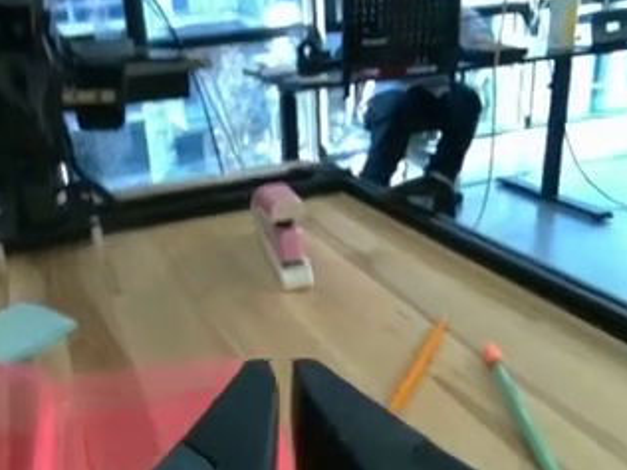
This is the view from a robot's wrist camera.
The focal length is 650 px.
Depth ordering question: point 308,340 in front of point 572,250 relative to the camera?
yes
Guess how far point 338,42 is from the lens. No need to be exact.
The depth is 116in.
Which one is deeper in the image, point 421,149 or point 461,447?
Point 421,149 is the more distant one.
